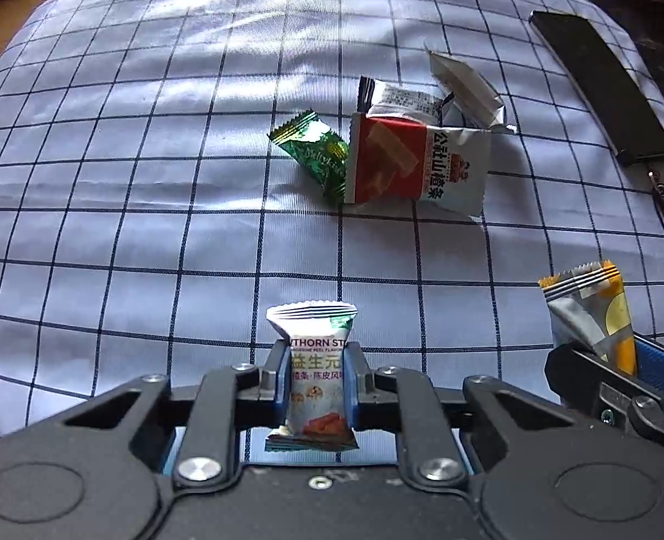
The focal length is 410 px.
1. camera to the silver wrapper at (464, 89) distance pls
Use centimeters. No need to be exact. Answer in a sentence.
It's 23 cm away.
2. camera to the small dark-ended packet at (399, 100) distance pls
Use centimeters. No need to be exact. Answer in a sentence.
It's 22 cm away.
3. camera to the green candy wrapper at (314, 153) distance pls
Use centimeters. No need to be exact. Answer in a sentence.
It's 22 cm away.
4. camera to the small white hawthorn-stick packet at (314, 374) distance pls
Use centimeters. No need to be exact. Answer in a sentence.
It's 13 cm away.
5. camera to the red-and-white hawthorn pack at (414, 160) distance pls
Use centimeters. No need to be exact. Answer in a sentence.
It's 21 cm away.
6. camera to the surface at (402, 117) distance pls
Use centimeters. No need to be exact. Answer in a sentence.
It's 22 cm away.
7. hey which is further back, the surface at (614, 54) or the surface at (300, 440)
Answer in a sentence.
That's the surface at (614, 54).
8. the surface at (52, 287) further than 40 cm from cam
Reply YES or NO.
NO
